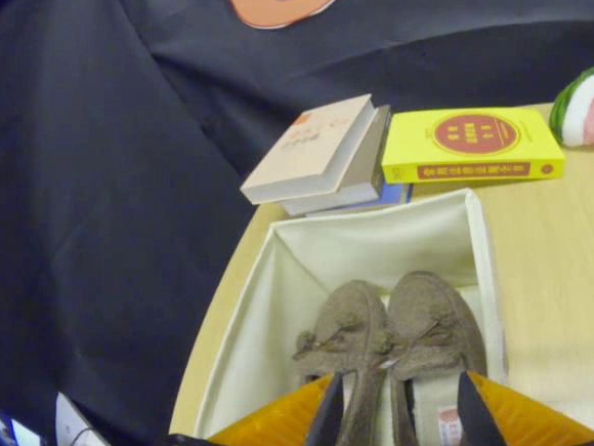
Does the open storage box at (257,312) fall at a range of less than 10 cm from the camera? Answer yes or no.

no

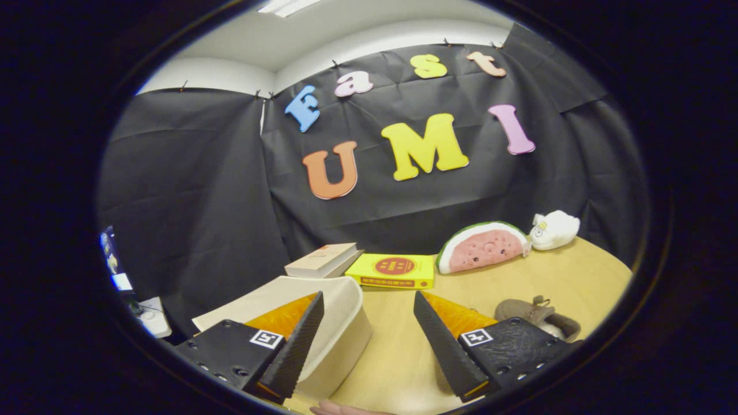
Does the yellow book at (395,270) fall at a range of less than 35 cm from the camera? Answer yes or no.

no

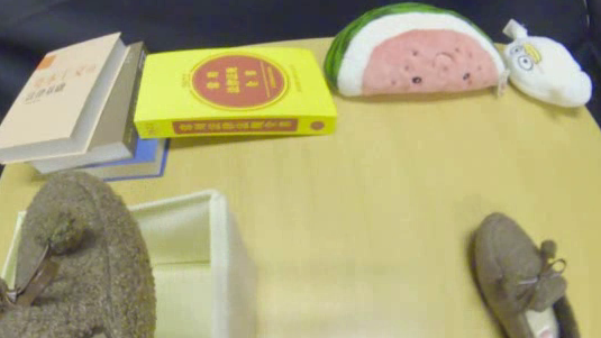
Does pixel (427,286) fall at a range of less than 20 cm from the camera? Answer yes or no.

no

